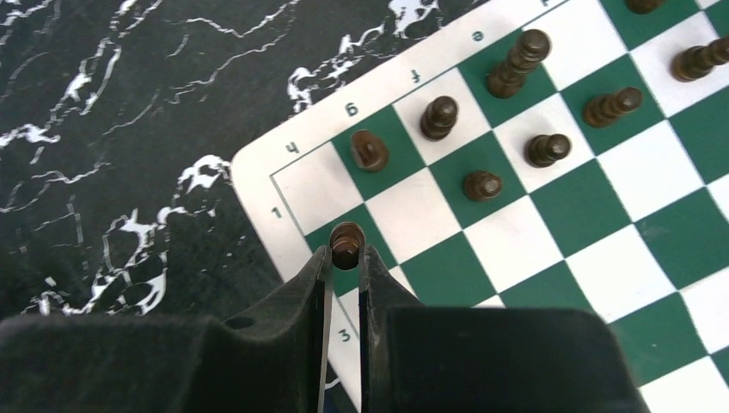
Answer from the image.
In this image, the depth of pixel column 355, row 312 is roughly 19.7 centimeters.
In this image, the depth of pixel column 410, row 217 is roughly 19.2 centimeters.
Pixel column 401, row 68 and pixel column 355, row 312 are 12.9 centimeters apart.
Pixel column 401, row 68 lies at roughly 19.0 centimeters from the camera.
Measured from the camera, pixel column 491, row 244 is 18.8 centimeters away.
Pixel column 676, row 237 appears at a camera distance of 17.8 centimeters.
